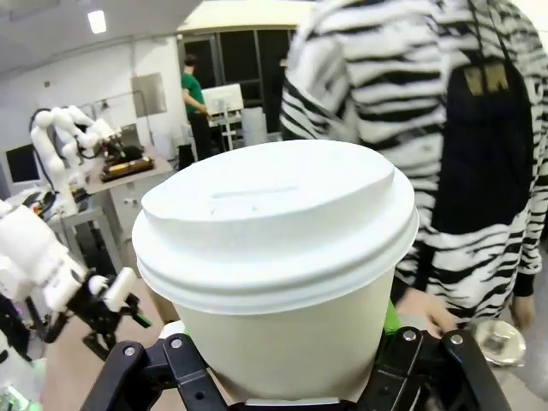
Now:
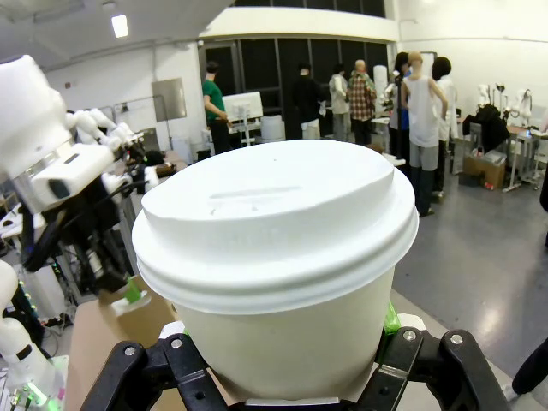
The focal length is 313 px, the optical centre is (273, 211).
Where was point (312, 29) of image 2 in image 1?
[292, 20]
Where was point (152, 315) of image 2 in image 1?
hidden
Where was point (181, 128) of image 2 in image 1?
[162, 122]
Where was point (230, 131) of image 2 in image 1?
[211, 124]
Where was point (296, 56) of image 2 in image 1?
[276, 47]
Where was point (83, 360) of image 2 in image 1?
[59, 363]
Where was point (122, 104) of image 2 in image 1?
[101, 100]
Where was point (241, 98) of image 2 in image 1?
[221, 90]
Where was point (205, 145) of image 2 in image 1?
[186, 140]
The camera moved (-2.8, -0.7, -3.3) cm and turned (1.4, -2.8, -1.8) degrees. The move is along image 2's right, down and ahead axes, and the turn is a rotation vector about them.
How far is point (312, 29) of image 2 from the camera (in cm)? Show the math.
Same point in image 1: (292, 20)
Lens distortion: too large to triangulate
Depth by eye ≈ 618.9 cm
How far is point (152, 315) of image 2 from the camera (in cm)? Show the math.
Same point in image 1: hidden, so can't triangulate
Depth by eye ≈ 77.6 cm
